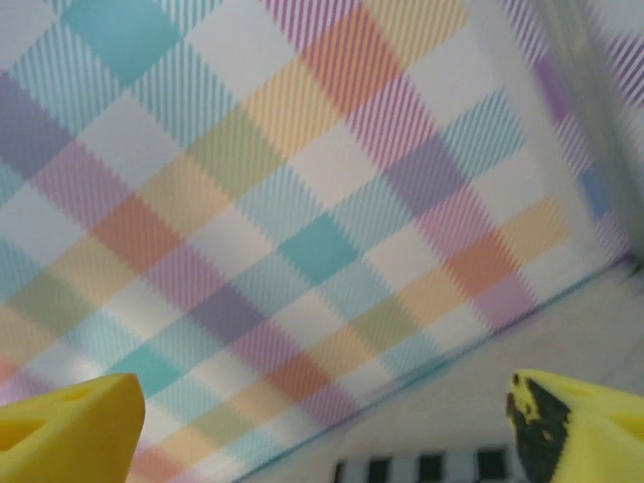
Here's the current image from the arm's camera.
Which is the more distant of point (465, 250) and point (497, 43)? Answer in a sentence.
Answer:
For point (465, 250) versus point (497, 43), the deeper object is point (465, 250).
Determine whether point (638, 340) is positioned farther from the camera than point (51, 44). Reply YES or NO.
Answer:
YES.
Could you estimate how far point (523, 122) is from the camera (m)? Answer in a sentence.
Answer:
As far as I can tell, point (523, 122) is 0.503 m from the camera.
What's the distance between point (302, 188) and point (523, 122) (m)? Answer in a sentence.
Answer:
A straight line from point (302, 188) to point (523, 122) would be 0.296 m long.
